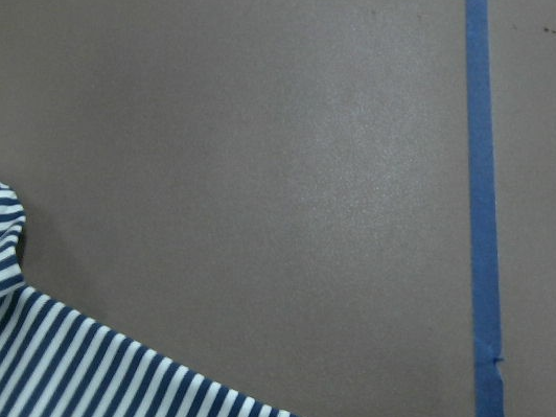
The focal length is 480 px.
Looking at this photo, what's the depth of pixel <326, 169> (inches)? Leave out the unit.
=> 7.7
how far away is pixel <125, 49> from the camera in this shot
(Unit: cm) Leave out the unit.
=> 21.3
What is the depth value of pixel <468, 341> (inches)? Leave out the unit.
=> 6.9
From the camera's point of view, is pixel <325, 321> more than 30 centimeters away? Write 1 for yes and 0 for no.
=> 0
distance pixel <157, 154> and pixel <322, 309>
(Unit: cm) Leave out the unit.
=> 9.0
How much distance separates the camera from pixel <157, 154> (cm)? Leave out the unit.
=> 19.6
